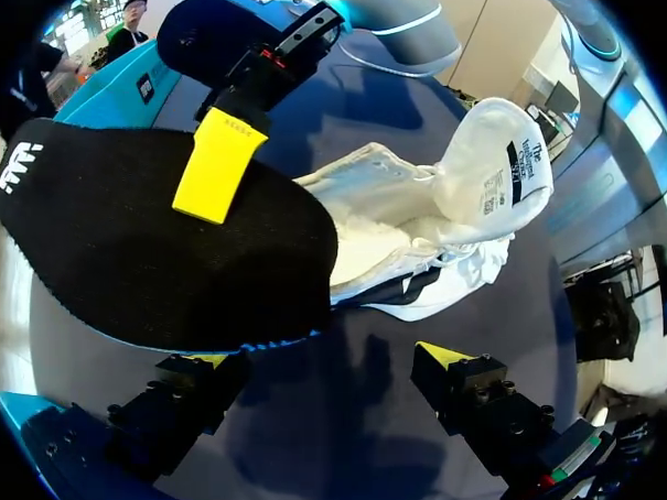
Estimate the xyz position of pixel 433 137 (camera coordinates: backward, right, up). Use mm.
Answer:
(-320, 161, 183)

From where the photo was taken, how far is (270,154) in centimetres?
26.6

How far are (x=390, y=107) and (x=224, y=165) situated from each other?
0.370 meters

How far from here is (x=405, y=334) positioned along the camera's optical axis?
198mm

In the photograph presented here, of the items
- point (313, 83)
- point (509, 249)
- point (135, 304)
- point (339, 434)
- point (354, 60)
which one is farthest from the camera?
point (354, 60)

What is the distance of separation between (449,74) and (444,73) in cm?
5.6

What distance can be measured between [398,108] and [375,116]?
0.063 meters

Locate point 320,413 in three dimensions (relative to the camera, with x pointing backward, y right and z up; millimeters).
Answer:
(-163, -11, -139)

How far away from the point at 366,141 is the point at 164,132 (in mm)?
272

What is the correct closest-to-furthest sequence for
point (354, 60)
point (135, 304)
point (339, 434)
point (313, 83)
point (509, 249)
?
point (135, 304) → point (339, 434) → point (509, 249) → point (313, 83) → point (354, 60)

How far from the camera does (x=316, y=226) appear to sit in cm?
11.4

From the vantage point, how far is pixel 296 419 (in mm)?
159

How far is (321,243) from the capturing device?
113mm

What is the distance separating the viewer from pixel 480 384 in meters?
0.060

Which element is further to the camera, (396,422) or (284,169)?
(284,169)

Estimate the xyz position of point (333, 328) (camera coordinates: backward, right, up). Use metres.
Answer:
(-0.195, 0.000, -0.068)

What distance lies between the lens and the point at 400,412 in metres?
0.168

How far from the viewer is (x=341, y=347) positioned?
0.619 ft

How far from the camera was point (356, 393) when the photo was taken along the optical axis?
0.173 metres

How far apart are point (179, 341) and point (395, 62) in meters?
0.698

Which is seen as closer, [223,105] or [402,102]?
[223,105]

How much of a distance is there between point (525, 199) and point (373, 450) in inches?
8.77
